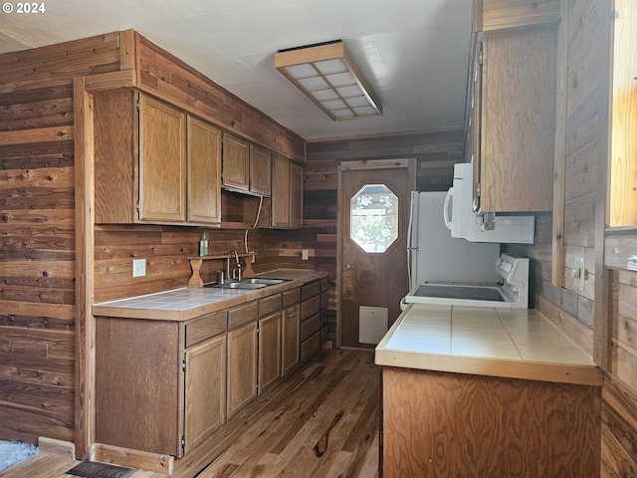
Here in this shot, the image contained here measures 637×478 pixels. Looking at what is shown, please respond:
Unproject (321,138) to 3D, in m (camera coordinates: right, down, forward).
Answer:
(0.04, -1.14, 4.53)

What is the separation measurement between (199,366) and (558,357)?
70.9 inches

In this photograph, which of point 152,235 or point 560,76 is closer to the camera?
point 560,76

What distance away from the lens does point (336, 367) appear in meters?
3.88

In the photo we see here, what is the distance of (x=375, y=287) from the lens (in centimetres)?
439

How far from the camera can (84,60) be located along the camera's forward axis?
228cm

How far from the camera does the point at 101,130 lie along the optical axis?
7.50ft

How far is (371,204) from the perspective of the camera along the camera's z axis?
14.5 feet

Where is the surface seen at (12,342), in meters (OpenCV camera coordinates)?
(-1.88, 0.63, 2.45)

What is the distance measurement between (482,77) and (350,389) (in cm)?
259

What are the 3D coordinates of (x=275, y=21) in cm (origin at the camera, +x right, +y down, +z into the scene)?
(-23, -115, 210)

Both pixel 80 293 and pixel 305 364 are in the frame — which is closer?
pixel 80 293

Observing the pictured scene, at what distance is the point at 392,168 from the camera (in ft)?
14.1

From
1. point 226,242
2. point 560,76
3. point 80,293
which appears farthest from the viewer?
point 226,242

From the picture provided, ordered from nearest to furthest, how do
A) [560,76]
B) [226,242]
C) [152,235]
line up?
1. [560,76]
2. [152,235]
3. [226,242]

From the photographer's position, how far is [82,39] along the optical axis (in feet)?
7.47

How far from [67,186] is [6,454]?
5.24 ft

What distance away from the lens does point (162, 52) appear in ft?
7.83

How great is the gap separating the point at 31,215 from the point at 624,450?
2.97 metres

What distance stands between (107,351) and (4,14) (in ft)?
6.02

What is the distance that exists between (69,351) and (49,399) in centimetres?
34

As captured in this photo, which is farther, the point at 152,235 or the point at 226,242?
the point at 226,242

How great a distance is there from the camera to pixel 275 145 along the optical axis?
391 cm
